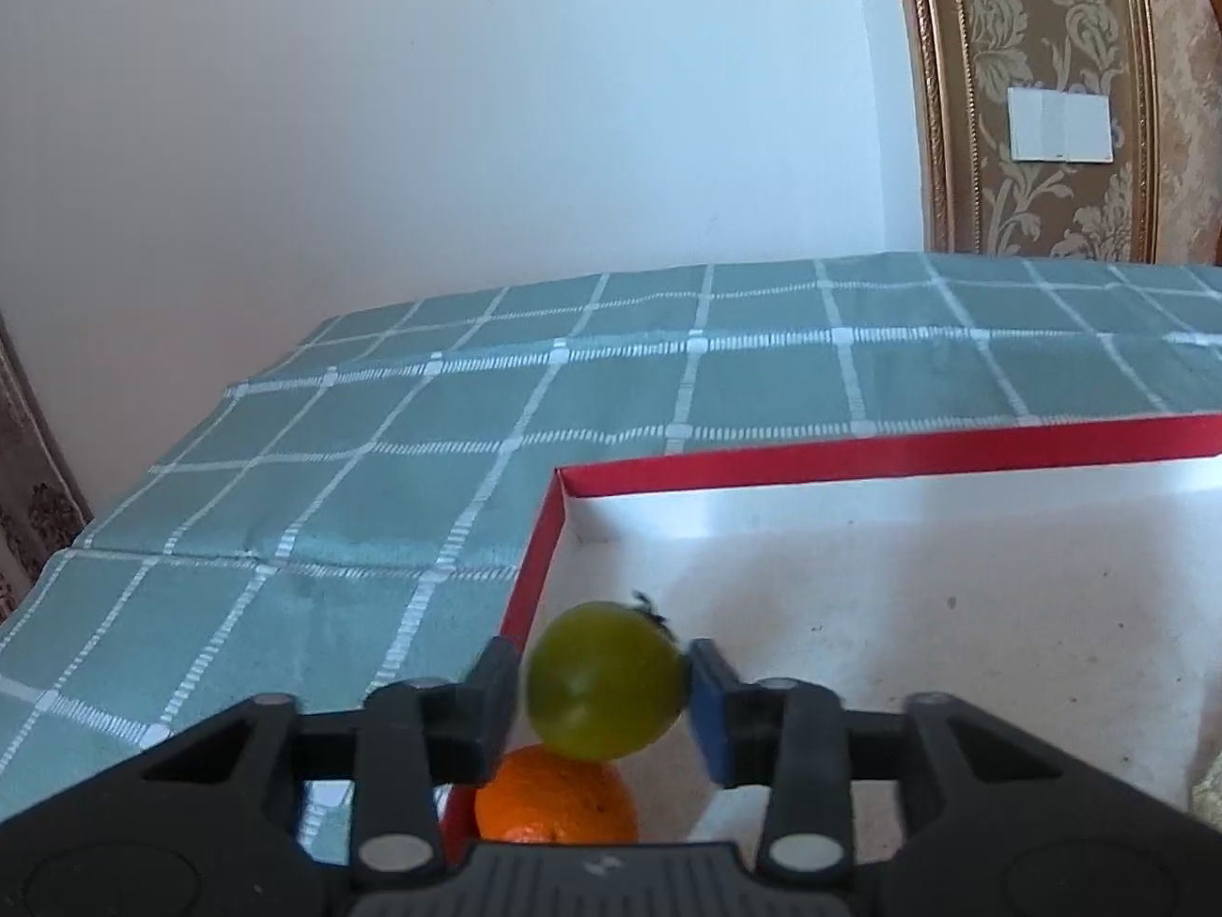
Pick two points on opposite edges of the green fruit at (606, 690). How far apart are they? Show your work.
Actual span: about 3.2 cm
Edges: (598, 602), (613, 759)
Apparent span = sqrt((613 - 598)^2 + (759 - 602)^2) = 158 px
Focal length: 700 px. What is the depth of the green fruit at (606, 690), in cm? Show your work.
Depth = focal length * actual span / apparent span = 700 * 3.2 / 158 = 14.2 cm
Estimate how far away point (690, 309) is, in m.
0.484
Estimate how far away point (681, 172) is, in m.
0.729
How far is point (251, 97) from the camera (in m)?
0.631
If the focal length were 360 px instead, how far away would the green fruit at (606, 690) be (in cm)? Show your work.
Depth = focal length * actual span / apparent span = 360 * 3.2 / 158 = 7.3 cm
